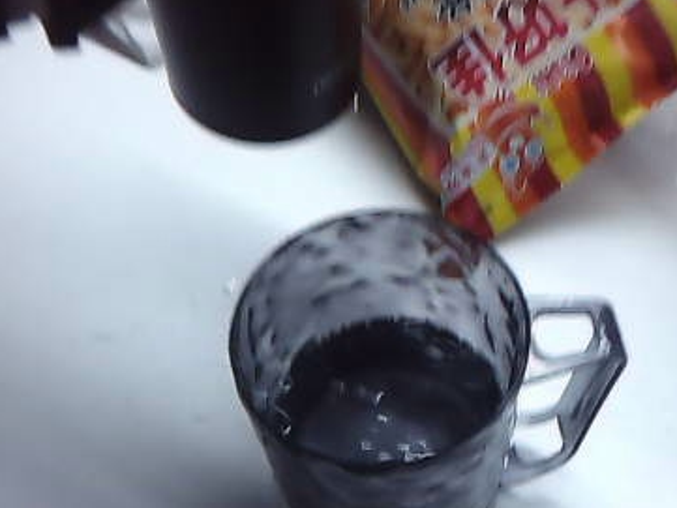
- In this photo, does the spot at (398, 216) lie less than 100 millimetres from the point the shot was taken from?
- nope
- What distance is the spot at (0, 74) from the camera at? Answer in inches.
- 17.0 inches
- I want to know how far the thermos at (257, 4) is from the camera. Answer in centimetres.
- 22.7 centimetres
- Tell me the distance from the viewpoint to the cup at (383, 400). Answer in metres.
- 0.295 metres
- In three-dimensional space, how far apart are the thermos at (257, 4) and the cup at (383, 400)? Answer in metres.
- 0.138 metres
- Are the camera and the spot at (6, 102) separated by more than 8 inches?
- yep
